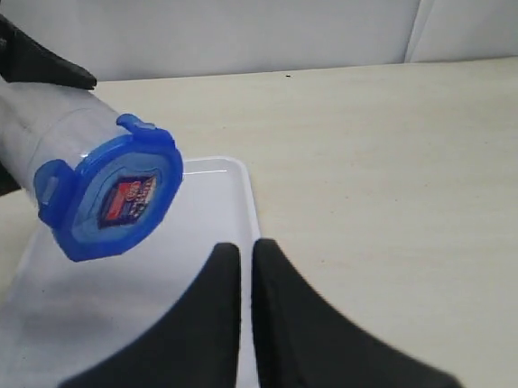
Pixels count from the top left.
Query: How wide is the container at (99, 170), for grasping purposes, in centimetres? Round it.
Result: 6 centimetres
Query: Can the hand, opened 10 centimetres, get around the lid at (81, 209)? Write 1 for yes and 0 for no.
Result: 1
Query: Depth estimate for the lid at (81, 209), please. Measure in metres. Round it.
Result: 0.20 metres
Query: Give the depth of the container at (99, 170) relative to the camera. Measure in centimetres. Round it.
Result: 19 centimetres
